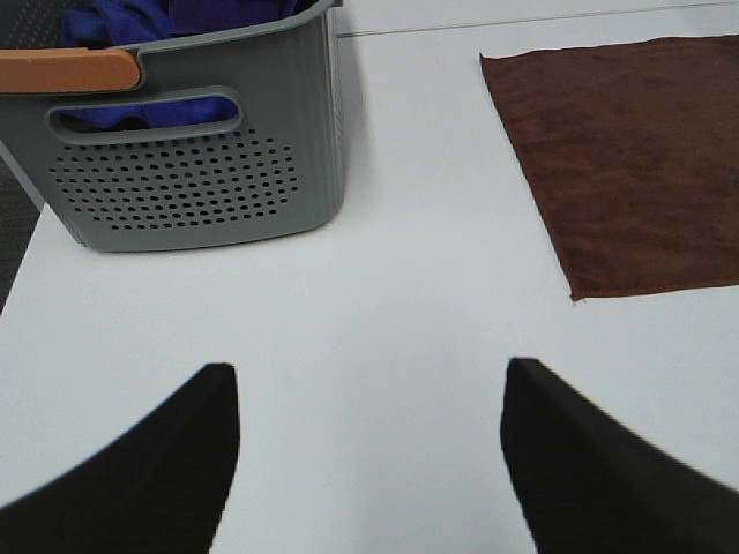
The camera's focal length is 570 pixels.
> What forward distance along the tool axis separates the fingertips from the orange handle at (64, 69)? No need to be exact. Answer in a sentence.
The axial distance from the jaws to the orange handle at (64, 69) is 26 cm.
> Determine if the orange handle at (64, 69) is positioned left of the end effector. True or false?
True.
